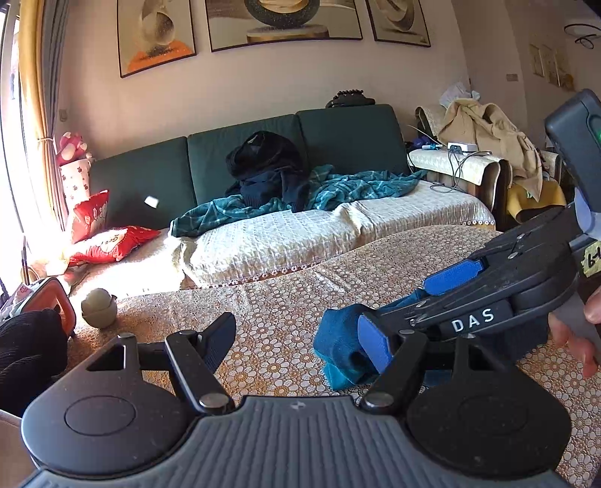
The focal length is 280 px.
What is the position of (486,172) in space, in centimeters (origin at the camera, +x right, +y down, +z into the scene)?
(88.6, -36.0, 106.3)

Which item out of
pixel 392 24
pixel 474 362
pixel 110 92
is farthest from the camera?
pixel 392 24

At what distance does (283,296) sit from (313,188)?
2.732 ft

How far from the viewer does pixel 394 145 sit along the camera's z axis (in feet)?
4.999

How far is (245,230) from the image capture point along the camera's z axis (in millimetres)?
1083

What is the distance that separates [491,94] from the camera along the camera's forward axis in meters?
2.247

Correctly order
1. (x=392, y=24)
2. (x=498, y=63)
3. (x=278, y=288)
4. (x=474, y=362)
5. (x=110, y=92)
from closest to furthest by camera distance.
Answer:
(x=474, y=362)
(x=278, y=288)
(x=110, y=92)
(x=392, y=24)
(x=498, y=63)

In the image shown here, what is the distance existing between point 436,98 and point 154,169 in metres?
1.926

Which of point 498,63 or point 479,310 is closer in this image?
point 479,310

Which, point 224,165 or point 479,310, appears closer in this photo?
point 479,310

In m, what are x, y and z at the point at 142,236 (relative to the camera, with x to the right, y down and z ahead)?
(-0.684, -0.057, 1.110)

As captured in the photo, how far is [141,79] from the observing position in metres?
1.248

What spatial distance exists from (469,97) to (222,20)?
172.1 cm

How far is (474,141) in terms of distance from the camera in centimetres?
137.1

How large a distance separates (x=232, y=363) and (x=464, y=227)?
2.243ft

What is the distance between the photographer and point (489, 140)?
1.307 meters

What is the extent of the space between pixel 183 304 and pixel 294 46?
62.69 inches

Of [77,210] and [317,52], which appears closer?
[77,210]

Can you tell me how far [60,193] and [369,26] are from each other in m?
2.155

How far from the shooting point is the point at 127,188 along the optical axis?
50.40 inches

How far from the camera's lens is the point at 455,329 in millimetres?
118

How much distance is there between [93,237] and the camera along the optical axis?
0.974 meters

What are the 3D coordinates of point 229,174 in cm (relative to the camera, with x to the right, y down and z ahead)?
(-34.1, -37.6, 134.9)
